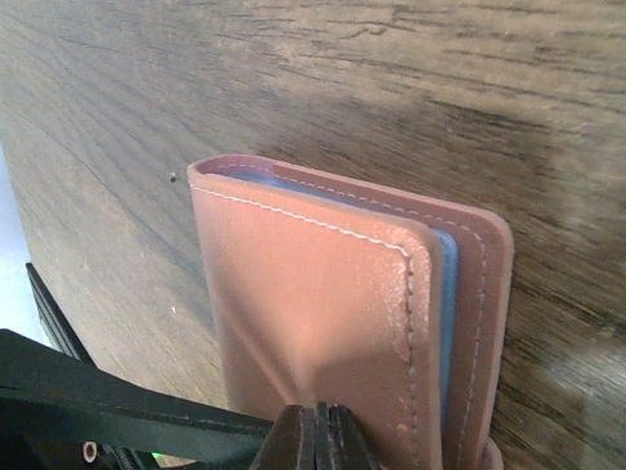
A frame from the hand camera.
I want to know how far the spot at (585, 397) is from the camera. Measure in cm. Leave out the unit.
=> 7.2
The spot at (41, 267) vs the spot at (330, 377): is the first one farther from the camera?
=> Yes.
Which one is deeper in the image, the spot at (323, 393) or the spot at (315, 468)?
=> spot at (323, 393)
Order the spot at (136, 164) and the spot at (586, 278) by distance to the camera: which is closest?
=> spot at (586, 278)
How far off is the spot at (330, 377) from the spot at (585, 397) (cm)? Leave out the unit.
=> 4.1
